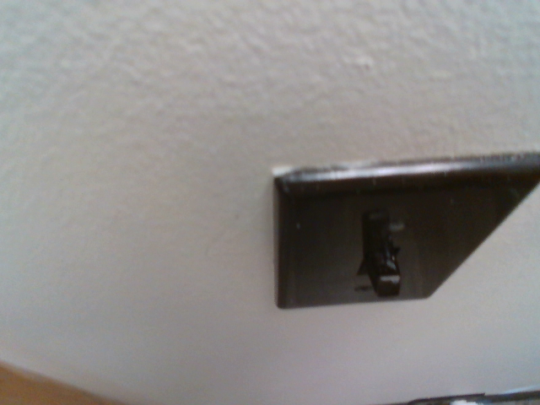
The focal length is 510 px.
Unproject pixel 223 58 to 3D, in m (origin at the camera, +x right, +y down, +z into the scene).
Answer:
(-0.009, -0.026, 0.096)

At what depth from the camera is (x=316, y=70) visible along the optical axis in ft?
0.327

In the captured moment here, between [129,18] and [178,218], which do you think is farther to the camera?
[178,218]

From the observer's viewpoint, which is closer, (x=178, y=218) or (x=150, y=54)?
(x=150, y=54)

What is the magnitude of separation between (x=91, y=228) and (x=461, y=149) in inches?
3.82

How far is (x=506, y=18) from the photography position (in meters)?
0.094

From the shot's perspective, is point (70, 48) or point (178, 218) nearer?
point (70, 48)

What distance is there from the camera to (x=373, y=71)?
0.101m

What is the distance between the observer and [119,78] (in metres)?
0.098

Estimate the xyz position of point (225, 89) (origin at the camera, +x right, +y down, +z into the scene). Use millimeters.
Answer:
(-9, -22, 102)

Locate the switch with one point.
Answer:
(380, 244)

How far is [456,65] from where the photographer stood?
0.333ft

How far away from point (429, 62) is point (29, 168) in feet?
0.294

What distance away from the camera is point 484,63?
0.102m

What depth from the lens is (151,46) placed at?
0.093 m

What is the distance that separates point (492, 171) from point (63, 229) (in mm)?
111

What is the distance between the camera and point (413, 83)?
10.4 cm

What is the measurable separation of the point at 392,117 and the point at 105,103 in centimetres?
6.0
